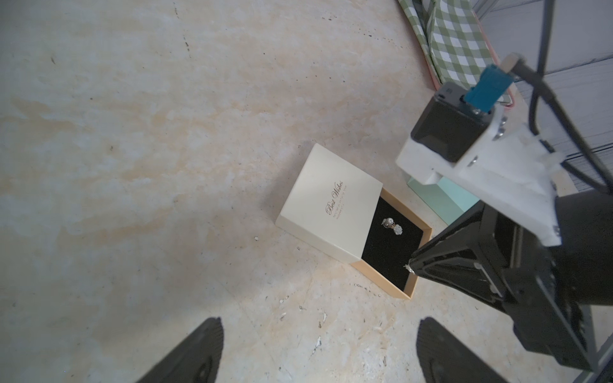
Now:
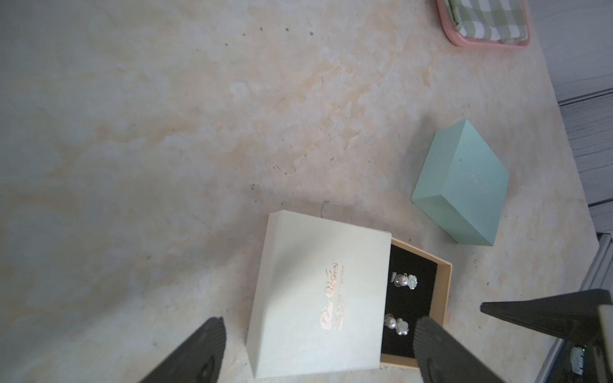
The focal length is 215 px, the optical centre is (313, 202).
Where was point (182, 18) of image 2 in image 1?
[275, 67]
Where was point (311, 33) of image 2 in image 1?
[341, 81]
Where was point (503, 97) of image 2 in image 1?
hidden
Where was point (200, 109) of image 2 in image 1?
[275, 105]
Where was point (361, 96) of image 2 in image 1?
[370, 116]
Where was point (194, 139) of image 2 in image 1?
[270, 117]
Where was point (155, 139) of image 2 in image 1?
[252, 113]
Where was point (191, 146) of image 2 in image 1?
[267, 120]
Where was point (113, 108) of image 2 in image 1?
[237, 97]
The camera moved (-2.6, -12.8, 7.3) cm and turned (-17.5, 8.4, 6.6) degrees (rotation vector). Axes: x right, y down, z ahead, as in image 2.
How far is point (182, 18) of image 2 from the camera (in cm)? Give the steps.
Same point in image 1: (275, 67)
Lens distortion: small, but non-square pixels can throw off triangulation
Depth by eye ≈ 15.2 cm
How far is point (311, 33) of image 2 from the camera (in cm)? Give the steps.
Same point in image 1: (341, 81)
Lens distortion: small, but non-square pixels can throw off triangulation
Depth by eye ≈ 19.6 cm
